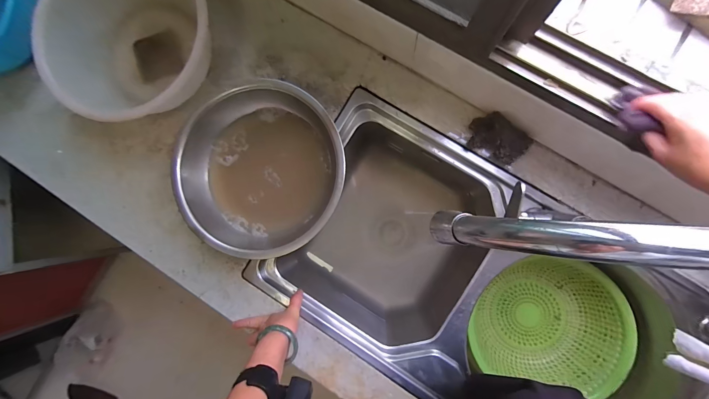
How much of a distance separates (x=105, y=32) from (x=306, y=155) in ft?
1.602

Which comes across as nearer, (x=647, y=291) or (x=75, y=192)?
(x=647, y=291)

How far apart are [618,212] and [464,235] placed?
17.85 inches

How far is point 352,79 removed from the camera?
0.570 m

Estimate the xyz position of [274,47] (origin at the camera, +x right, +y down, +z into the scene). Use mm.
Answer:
(-158, -298, 584)

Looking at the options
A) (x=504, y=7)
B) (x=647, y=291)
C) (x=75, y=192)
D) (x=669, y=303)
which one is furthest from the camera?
(x=75, y=192)

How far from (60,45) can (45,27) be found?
36 millimetres

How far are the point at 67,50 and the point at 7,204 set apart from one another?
1.706ft

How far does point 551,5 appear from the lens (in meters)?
0.333

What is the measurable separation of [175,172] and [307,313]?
13.62 inches

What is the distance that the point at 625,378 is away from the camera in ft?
1.943

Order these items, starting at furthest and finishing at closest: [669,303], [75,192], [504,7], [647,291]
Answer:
[75,192] > [647,291] > [669,303] > [504,7]

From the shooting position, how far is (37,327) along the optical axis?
125.7 centimetres

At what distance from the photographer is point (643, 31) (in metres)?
0.396

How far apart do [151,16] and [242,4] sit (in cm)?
18.2

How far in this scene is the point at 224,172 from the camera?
1.834 ft

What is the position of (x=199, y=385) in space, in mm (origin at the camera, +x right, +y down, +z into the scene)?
(-774, 927, 1486)

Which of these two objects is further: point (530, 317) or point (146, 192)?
point (530, 317)

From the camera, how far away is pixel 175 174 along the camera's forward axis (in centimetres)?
51.5

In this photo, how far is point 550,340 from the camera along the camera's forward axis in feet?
2.287

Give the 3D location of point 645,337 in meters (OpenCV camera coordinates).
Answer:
(0.565, 0.267, 0.579)

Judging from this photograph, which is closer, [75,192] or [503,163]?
[503,163]

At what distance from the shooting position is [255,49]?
1.929 feet
